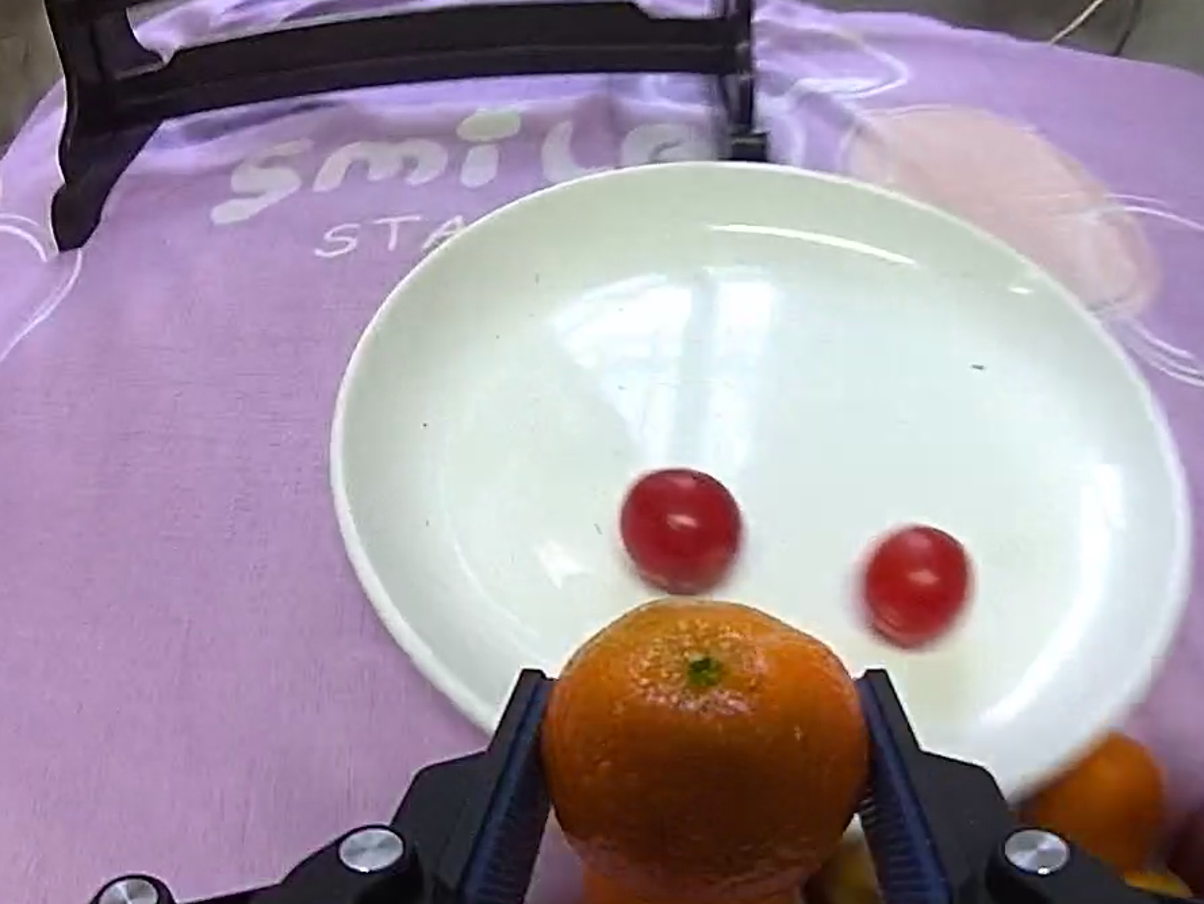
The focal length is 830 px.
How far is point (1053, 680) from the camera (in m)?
0.205
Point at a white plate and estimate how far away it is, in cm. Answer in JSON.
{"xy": [576, 274], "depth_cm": 29.1}
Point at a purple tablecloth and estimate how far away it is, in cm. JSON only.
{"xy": [35, 546], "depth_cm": 21.1}
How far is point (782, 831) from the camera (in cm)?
9.4
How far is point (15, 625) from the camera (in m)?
0.193
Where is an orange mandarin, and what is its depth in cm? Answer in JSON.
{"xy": [705, 750], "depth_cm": 9.3}
